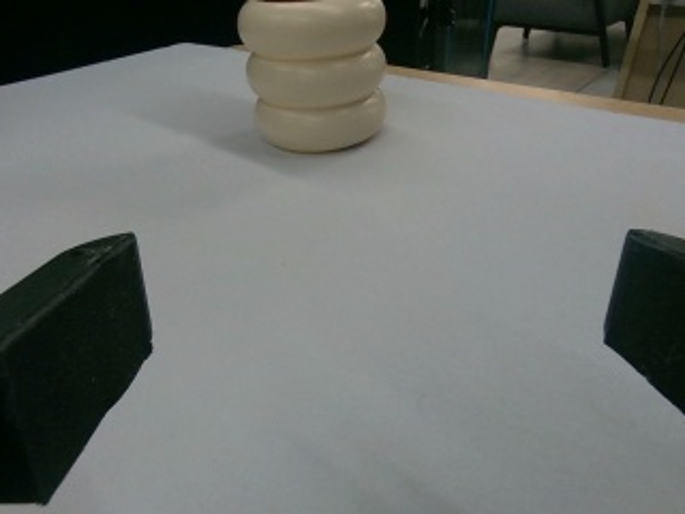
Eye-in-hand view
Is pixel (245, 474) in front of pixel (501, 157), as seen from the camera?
Yes.
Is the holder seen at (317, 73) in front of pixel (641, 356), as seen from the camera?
No.
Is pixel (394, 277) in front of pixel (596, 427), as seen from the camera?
No.
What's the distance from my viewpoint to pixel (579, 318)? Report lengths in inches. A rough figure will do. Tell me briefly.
Pixel (579, 318) lies at roughly 8 inches from the camera.
